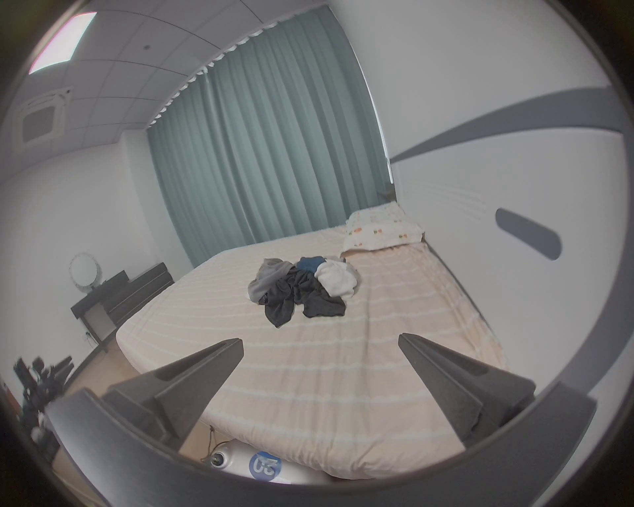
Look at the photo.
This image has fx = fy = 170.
Estimate how far from the lens the spot at pixel [319, 232] is. Use feet.
4.8
please estimate depth for the spot at pixel [225, 232]
Use feet.
7.3
Between the spot at pixel [327, 184] and the spot at pixel [217, 123], how far is it? Use feet.
5.2
How far away does the spot at pixel [256, 281] sit from the point where this was shot? Use feet.
2.3
Quick one: depth of the spot at pixel [327, 184]? Use feet.
5.4
Could you estimate how far the spot at pixel [235, 215] is from the camera? Use feet.
6.8
How far is the spot at pixel [217, 123] from me, looking through this camera? Use feet.
5.2
The spot at pixel [331, 292] and the spot at pixel [319, 232]: distance? Use feet.
3.0
